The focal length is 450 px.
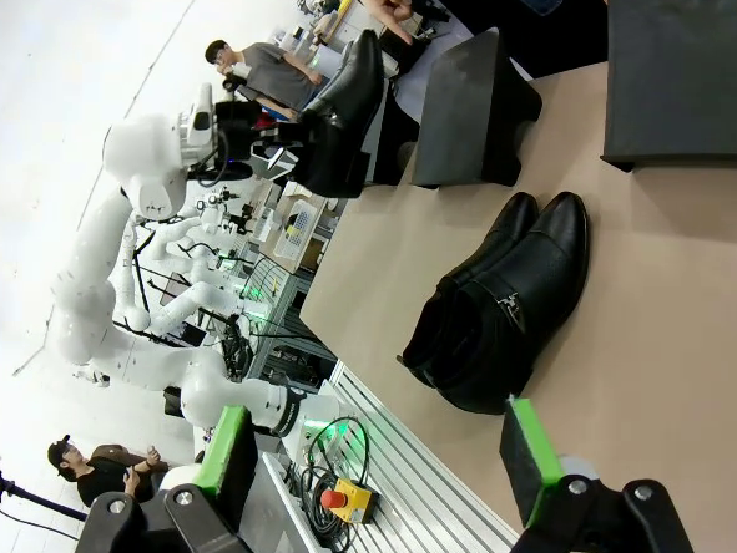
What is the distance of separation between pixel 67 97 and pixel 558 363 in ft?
12.033

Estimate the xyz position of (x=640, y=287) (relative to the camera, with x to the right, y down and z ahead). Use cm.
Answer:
(27.7, 0.8, 40.7)

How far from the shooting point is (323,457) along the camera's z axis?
98.3 cm

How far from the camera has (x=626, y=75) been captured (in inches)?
15.38

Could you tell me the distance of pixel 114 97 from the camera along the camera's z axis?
2877 mm

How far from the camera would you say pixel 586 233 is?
45.8 cm

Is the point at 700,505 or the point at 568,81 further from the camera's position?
the point at 568,81

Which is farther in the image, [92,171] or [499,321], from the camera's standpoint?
[92,171]

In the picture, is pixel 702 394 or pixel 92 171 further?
pixel 92 171

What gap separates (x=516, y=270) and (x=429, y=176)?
0.242 meters

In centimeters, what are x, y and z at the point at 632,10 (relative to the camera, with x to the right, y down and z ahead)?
(29.5, -29.8, 38.3)

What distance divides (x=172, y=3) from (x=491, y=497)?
373.2cm

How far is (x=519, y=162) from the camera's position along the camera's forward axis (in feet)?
1.992

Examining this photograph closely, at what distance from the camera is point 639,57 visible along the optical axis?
14.80 inches

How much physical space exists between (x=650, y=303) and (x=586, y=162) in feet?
0.690

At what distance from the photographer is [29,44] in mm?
2478

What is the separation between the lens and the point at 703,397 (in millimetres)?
305

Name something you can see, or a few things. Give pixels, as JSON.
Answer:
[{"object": "wrists", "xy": [208, 135]}]
